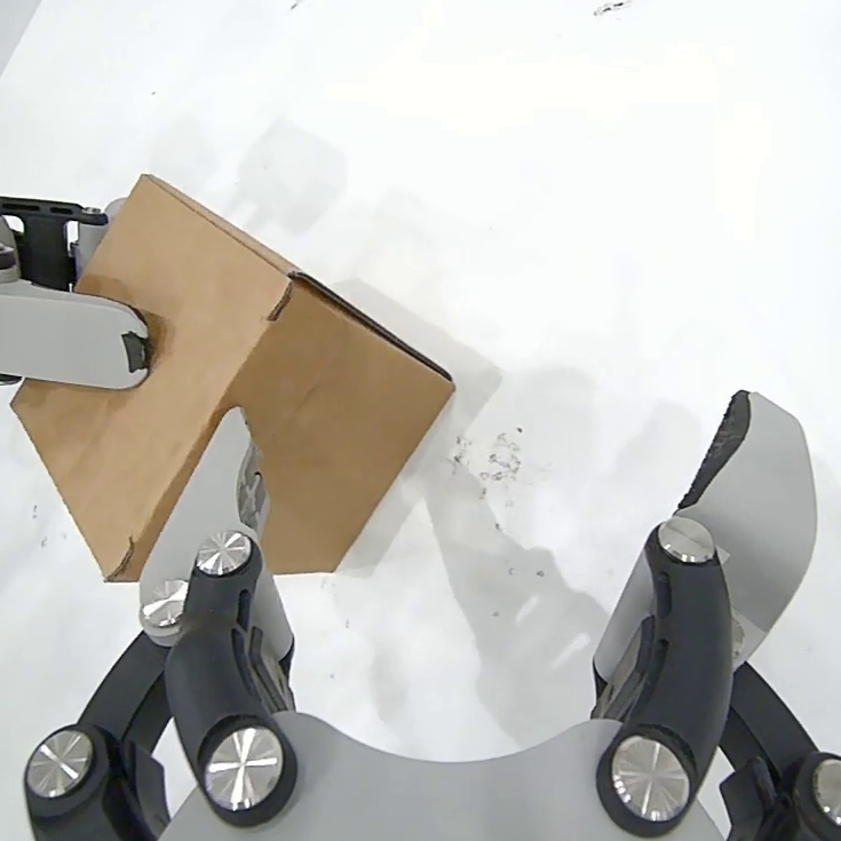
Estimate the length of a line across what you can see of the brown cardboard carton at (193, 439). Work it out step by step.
Real span: about 8.3 cm
Opposite edges: (104, 575), (303, 274)
Span in pixels = sqrt((303 - 104)^2 + (575 - 274)^2) = 361 px
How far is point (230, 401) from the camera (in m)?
0.127
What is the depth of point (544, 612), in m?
0.155
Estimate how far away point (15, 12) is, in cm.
220.3
